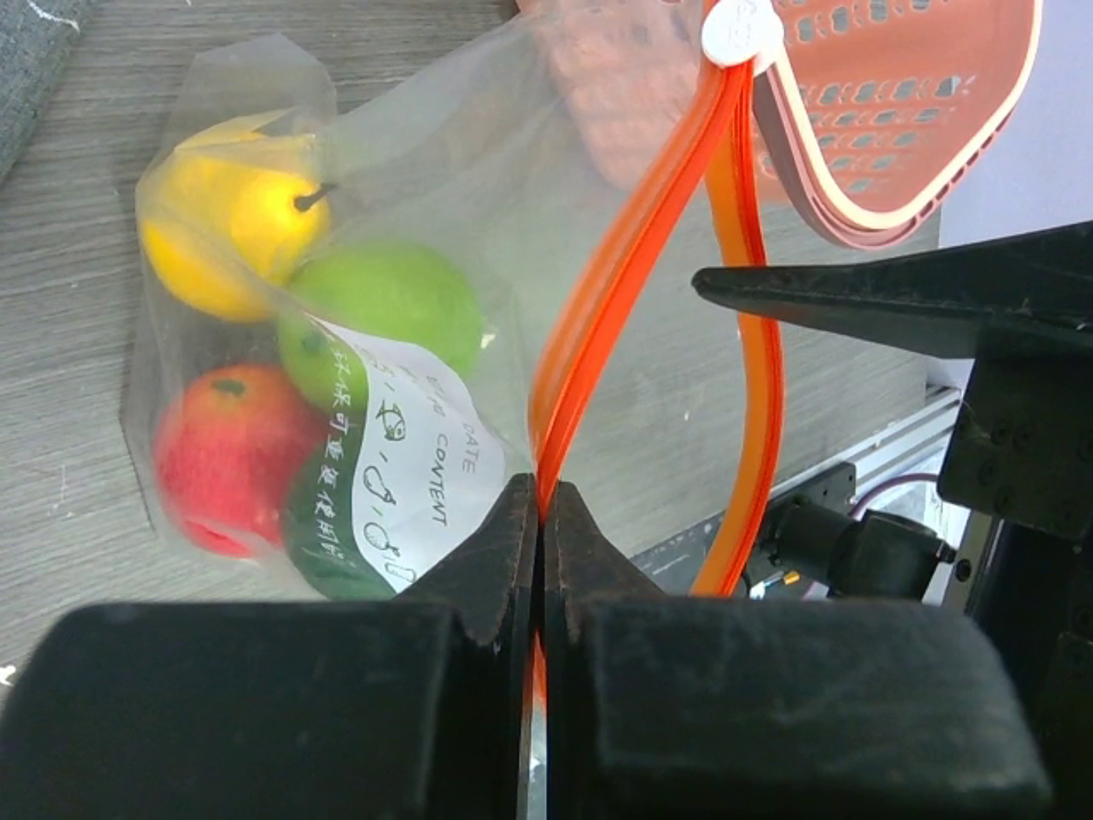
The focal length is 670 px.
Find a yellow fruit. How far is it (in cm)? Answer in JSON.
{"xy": [210, 200], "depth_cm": 26.9}
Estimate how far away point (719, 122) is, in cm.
13.8
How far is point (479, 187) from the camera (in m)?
0.370
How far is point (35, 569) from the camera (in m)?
0.292
